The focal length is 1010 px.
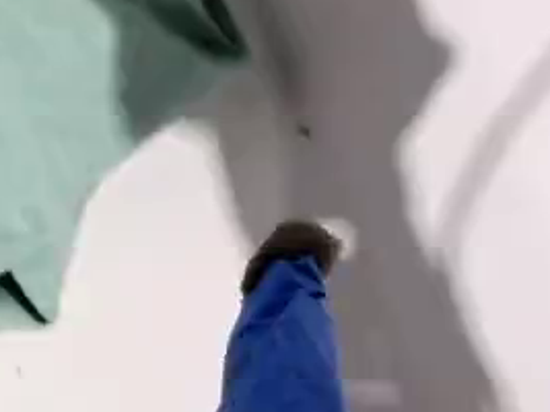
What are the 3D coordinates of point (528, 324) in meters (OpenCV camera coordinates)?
(0.074, 0.035, 0.296)

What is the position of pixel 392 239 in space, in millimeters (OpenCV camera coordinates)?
(35, 10, 301)

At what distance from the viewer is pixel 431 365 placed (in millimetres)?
308

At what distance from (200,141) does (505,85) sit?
0.090 meters

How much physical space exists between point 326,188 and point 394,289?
0.121 feet

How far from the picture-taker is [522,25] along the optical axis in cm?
27.6

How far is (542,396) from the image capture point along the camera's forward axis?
0.985ft

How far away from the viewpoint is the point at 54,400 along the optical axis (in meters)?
0.353

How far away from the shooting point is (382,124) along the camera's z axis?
0.293 m

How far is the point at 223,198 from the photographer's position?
1.017 ft

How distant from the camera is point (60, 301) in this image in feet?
1.105

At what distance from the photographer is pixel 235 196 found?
0.309m

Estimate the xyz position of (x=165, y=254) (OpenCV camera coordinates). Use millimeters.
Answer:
(-35, 15, 322)

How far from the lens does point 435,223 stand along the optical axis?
29.4cm

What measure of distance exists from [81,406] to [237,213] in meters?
0.097

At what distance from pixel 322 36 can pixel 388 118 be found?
0.030m

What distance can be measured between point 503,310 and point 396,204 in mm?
44

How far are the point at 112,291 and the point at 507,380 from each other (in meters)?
0.130
